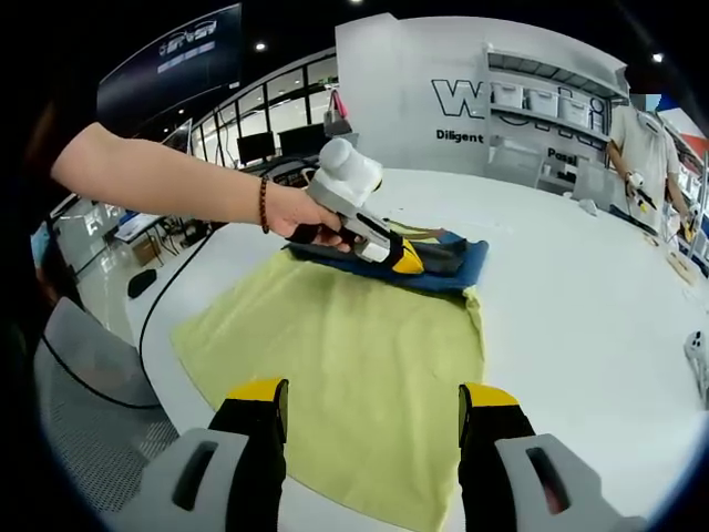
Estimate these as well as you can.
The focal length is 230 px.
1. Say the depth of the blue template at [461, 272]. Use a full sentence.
The blue template at [461, 272] is at a depth of 296 millimeters.
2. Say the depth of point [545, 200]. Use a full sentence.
Point [545, 200] is at a depth of 649 millimeters.
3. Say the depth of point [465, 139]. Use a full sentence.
Point [465, 139] is at a depth of 2061 millimeters.
